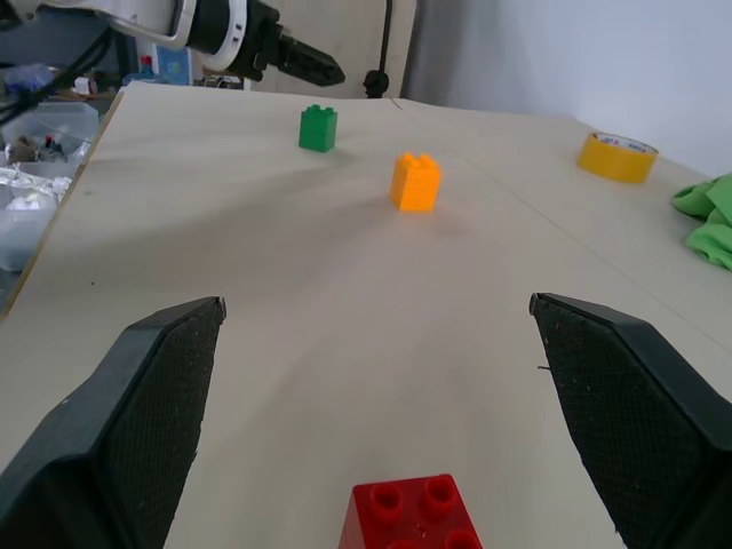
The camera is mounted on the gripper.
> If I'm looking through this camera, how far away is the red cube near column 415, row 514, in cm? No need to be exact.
about 13 cm
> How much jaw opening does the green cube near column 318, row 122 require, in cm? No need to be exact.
about 4 cm
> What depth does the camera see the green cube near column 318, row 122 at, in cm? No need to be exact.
about 48 cm
